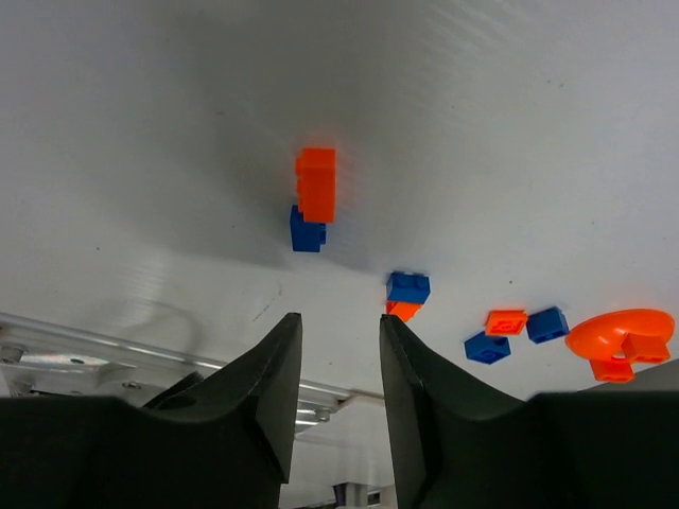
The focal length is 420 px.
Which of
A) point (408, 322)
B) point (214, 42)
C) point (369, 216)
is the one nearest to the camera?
point (214, 42)

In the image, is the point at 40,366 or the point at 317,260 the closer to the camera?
the point at 317,260

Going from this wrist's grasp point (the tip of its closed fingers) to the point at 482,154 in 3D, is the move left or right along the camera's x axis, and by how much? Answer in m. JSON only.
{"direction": "right", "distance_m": 0.041}

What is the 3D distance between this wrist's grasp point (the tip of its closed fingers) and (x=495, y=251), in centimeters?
6.3

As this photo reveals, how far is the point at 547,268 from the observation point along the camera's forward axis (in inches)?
6.42

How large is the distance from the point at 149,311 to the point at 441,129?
0.530 feet

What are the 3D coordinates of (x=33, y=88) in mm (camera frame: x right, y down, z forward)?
(-81, -44, 106)

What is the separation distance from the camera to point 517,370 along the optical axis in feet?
0.805

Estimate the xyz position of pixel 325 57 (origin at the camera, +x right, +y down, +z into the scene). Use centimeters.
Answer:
(-0.5, -4.8, 9.8)

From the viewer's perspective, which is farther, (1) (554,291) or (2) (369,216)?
(1) (554,291)

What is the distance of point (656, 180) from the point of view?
12.5 cm

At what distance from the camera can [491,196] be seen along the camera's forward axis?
133 mm

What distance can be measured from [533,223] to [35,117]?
6.06 inches

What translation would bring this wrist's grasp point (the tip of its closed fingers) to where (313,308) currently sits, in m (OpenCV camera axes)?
(-0.013, 0.001, 0.044)

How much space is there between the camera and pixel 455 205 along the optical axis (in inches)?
5.36

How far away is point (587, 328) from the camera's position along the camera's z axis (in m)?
0.196

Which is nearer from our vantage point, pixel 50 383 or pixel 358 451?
pixel 50 383

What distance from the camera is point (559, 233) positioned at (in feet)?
0.480

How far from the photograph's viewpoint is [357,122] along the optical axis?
11.2 centimetres

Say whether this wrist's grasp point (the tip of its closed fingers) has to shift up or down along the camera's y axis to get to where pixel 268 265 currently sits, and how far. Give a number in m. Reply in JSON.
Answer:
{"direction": "up", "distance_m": 0.019}

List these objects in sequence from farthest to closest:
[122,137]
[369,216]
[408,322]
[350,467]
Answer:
[350,467] → [408,322] → [369,216] → [122,137]

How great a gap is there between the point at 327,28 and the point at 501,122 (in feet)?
0.168

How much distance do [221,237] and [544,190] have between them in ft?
0.365

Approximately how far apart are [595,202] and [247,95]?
0.364 feet

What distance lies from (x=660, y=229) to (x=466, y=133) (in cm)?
8.5

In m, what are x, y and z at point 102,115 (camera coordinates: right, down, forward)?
(-0.066, -0.039, 0.112)

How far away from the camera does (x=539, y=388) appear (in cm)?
26.8
